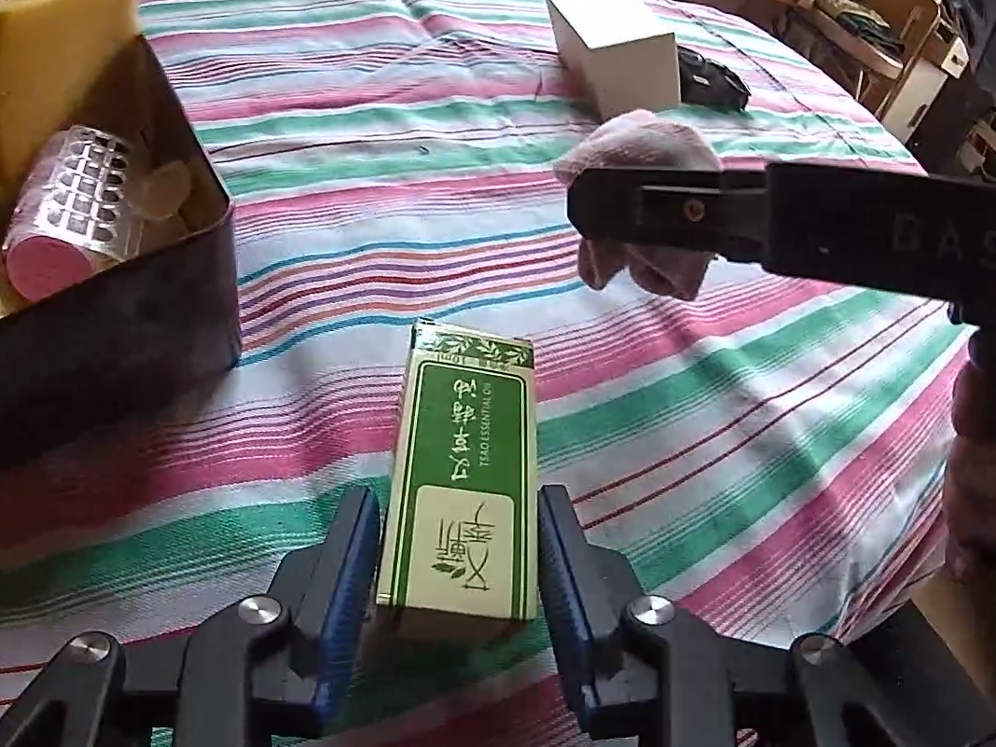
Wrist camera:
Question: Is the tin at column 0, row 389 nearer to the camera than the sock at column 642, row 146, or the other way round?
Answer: tin

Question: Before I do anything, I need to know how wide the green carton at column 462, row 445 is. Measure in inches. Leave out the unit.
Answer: 1.1

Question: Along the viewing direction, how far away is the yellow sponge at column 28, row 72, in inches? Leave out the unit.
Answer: 4.8

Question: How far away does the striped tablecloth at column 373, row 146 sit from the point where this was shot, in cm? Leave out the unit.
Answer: 23.4

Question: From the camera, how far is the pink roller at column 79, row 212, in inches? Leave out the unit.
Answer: 5.1

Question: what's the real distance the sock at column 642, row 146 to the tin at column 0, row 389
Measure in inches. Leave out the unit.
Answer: 6.5

